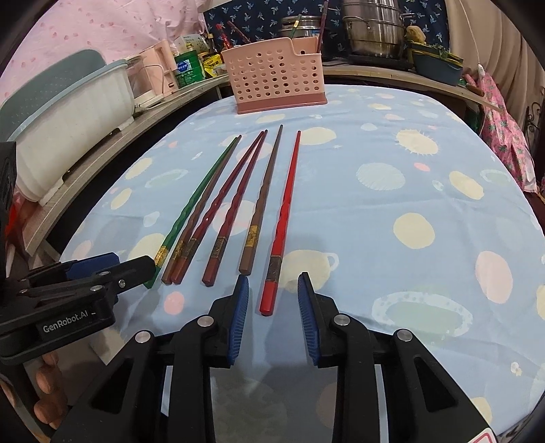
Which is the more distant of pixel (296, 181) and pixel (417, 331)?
pixel (296, 181)
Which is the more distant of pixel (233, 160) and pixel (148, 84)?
pixel (148, 84)
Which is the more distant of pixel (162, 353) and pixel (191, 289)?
pixel (191, 289)
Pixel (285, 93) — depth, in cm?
34.6
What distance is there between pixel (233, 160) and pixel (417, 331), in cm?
25.4
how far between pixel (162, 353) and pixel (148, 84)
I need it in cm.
83.8
